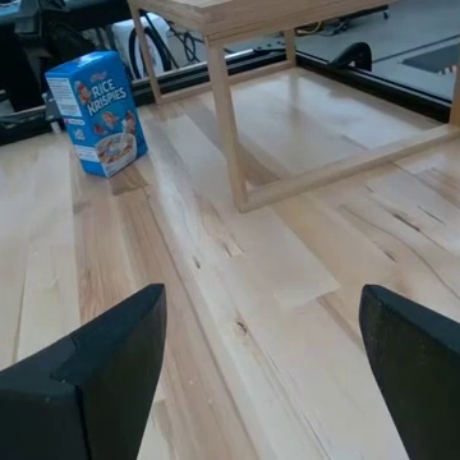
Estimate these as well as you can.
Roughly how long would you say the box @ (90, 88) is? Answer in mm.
127 millimeters
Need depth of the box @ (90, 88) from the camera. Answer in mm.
439 millimeters
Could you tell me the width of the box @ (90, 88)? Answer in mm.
81 millimeters
